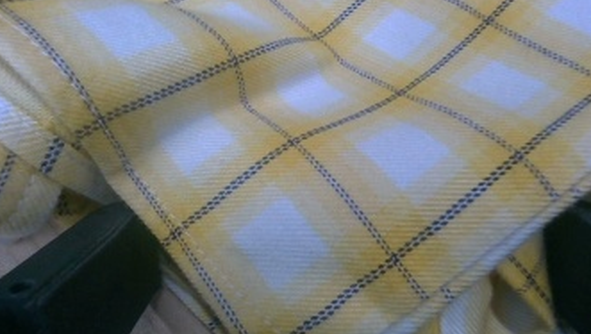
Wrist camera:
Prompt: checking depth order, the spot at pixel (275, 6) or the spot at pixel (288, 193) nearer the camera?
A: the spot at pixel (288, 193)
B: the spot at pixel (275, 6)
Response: A

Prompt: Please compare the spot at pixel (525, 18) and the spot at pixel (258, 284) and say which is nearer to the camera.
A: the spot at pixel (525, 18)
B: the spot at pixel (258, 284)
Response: B

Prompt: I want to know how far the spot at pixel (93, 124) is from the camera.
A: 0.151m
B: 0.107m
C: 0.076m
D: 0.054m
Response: C

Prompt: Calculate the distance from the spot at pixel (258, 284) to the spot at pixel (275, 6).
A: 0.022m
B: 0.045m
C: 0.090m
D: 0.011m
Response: C

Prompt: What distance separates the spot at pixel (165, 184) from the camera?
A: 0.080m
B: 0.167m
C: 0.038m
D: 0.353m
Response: A

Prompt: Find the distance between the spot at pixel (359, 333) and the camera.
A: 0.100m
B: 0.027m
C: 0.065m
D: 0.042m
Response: C

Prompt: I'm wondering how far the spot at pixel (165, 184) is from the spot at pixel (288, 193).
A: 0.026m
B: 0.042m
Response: A

